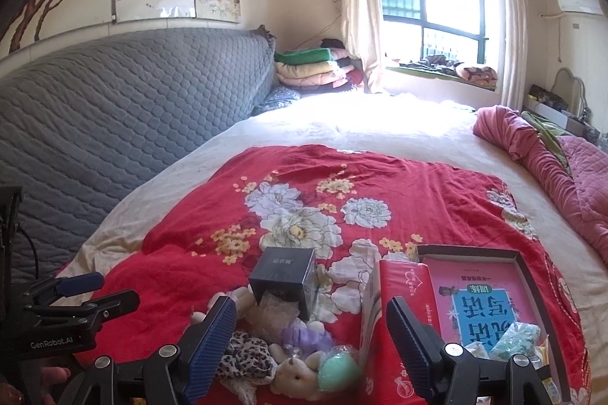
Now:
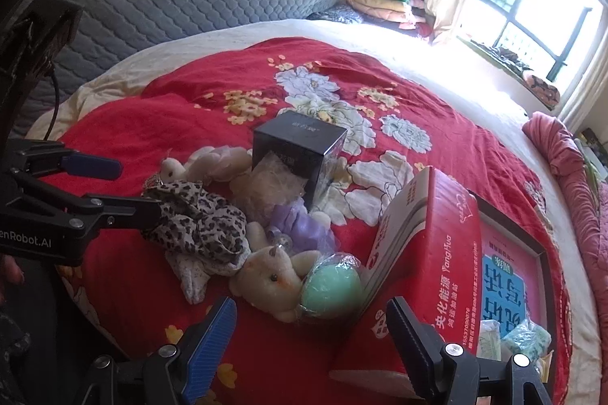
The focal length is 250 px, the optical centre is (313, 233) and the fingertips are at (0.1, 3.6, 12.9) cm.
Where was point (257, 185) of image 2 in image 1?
[265, 318]
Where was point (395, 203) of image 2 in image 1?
[365, 294]
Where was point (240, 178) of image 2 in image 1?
[252, 310]
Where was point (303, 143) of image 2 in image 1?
[285, 278]
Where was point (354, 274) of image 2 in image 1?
[348, 358]
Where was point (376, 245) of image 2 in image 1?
[361, 329]
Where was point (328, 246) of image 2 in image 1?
[326, 345]
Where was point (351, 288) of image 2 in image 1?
[349, 367]
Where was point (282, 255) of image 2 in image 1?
[297, 362]
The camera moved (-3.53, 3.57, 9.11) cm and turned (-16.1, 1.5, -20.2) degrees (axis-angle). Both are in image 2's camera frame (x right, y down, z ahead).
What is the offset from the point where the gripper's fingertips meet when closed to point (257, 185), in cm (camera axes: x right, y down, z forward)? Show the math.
In image 1: (265, 318)
Lens distortion: too large to triangulate
Depth by eye: about 21.0 cm
Right of the camera: about -4.8 cm
Down from the camera: about -4.2 cm
Offset = (right, down, depth) - fingertips = (-4.8, -4.2, 21.0) - (0.1, 3.6, 12.9) = (-4.9, -7.8, 8.1) cm
Would closing now pinch that exact spot? no
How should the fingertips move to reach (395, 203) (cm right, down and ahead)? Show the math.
In image 1: (365, 294)
Lens distortion: small
Corrected for the turn = (365, 294) rotated by (16.1, -1.5, 20.2) degrees = (345, 236)
Shift in x = 345 - 395 = -50 px
Pixels from centre = 345 - 313 = 32 px
Depth = (focal length * move right - pixels from centre * move ahead) / shift = (250 * (-3.53) - 32 * 9.11) / (-50) = (-882.5 - 291.52) / (-50) = -1174.02 / (-50) = 23.5 cm
Right of the camera: about 8.0 cm
Down from the camera: about -2.9 cm
Offset = (right, down, depth) - fingertips = (8.0, -2.9, 23.5) - (0.1, 3.6, 12.9) = (7.9, -6.5, 10.6) cm
Would closing now pinch that exact spot? no
